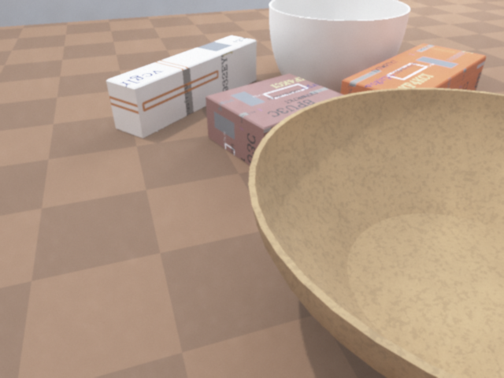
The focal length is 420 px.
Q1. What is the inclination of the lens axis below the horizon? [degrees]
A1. 34

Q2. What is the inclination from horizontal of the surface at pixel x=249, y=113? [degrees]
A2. 0

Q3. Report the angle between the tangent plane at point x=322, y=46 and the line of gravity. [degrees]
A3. 6

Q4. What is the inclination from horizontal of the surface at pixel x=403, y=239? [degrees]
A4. 0

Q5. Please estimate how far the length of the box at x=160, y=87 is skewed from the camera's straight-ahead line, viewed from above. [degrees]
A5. 34

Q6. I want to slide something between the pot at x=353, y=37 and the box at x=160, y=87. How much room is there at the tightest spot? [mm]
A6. 13

